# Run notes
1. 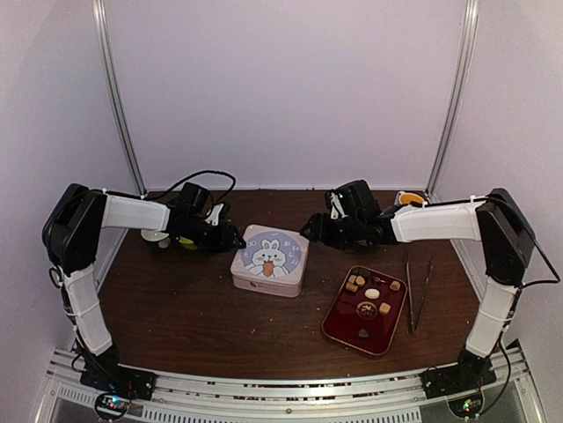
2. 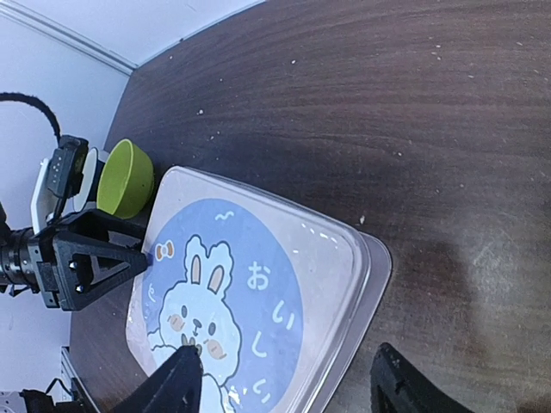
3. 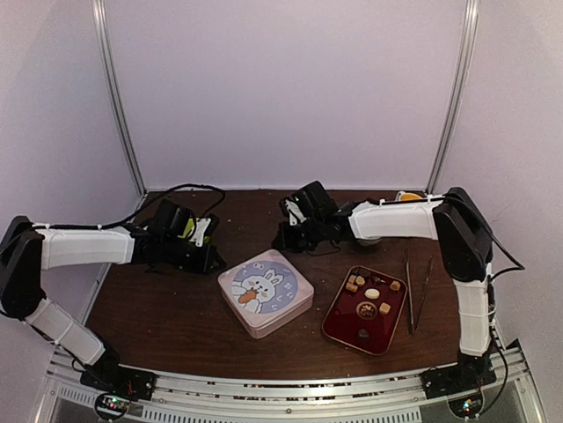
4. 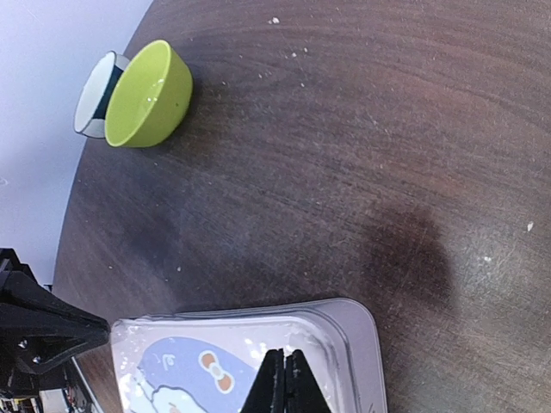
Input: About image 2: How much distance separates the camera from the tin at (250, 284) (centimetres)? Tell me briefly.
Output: That's 16.9 cm.
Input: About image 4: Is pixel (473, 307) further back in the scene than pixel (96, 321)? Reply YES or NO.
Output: NO
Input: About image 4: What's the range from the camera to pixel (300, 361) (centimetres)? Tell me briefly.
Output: Close to 8.0 cm.
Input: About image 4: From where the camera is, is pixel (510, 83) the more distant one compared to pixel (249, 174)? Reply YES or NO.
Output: NO
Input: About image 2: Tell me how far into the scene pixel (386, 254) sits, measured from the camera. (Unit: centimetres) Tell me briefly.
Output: Roughly 17.5 cm.
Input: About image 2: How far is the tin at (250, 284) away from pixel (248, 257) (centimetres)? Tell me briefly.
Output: approx 1.6 cm
